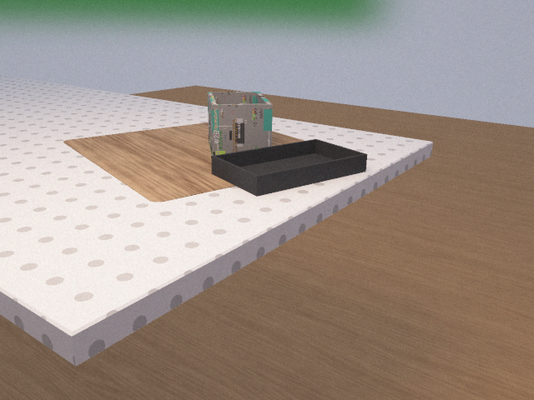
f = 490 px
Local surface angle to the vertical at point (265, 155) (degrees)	0 degrees
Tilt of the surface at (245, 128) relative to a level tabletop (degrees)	90 degrees
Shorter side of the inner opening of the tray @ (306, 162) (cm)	10 cm
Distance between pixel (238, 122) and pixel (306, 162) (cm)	12 cm
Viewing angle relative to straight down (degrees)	70 degrees
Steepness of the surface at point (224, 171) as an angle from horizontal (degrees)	90 degrees
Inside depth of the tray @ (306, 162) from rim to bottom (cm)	2 cm
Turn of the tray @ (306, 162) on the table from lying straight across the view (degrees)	36 degrees
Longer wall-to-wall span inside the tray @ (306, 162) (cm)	18 cm
